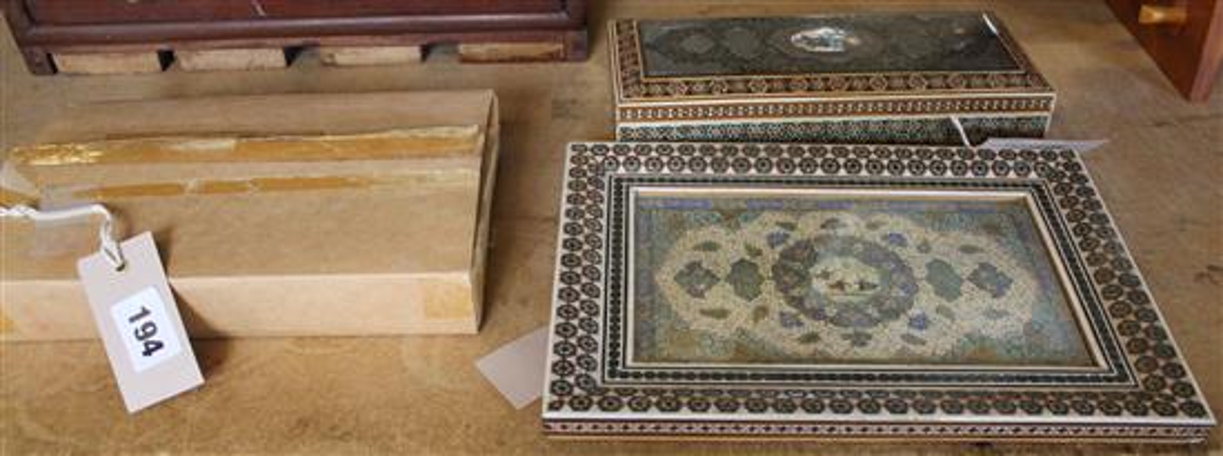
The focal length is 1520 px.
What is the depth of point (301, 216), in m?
0.708
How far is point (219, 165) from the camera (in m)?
0.739
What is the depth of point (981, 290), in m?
0.696
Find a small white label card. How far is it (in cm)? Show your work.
Location: (141, 325)
Edges: (121, 243), (165, 399)
Span in pixels = sqrt((165 - 121)^2 + (399 - 243)^2) = 162 px
Physical span ≈ 7.2 cm
Depth = focal length * physical span / span in pixels = 1520 * 7.2 / 162 = 67.6 cm
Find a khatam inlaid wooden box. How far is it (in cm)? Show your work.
Location: (828, 78)
Edges: (614, 74), (1050, 87)
Span in pixels = sqrt((1050 - 614)^2 + (87 - 74)^2) = 436 px
Physical span ≈ 22.2 cm
Depth = focal length * physical span / span in pixels = 1520 * 22.2 / 436 = 77.4 cm
